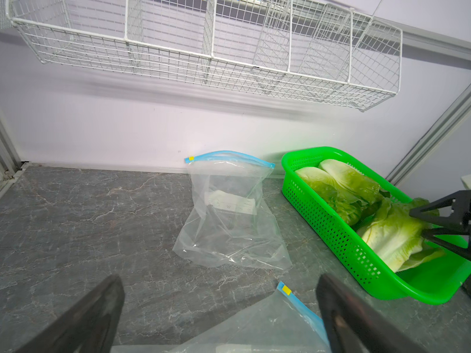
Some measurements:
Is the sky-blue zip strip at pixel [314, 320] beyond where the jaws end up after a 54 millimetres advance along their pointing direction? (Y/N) Y
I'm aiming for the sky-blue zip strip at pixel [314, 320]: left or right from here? right
